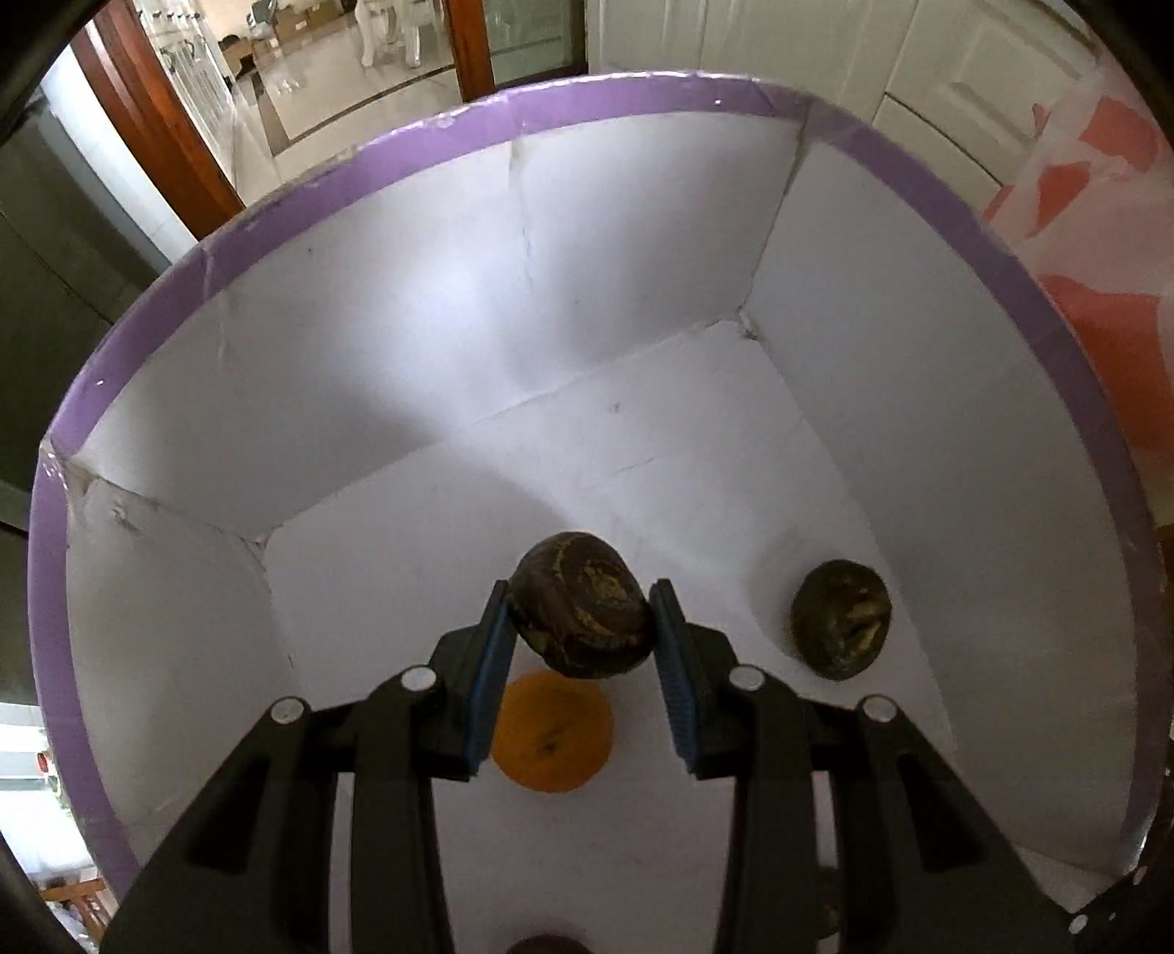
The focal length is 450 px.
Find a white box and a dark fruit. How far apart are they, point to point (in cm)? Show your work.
White box: pixel (409, 412), depth ≈ 15.2 cm
Dark fruit: pixel (580, 611), depth ≈ 9.7 cm
Gap across the image ≈ 8.2 cm
Depth gap = 15.2 − 9.7 = 5.5 cm
Straight-line distance = √(gap across the image² + depth gap²) = √(8.2² + 5.5²) = 9.9 cm
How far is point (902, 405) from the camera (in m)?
0.122
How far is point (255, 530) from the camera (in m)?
0.151
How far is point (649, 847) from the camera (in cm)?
12.6
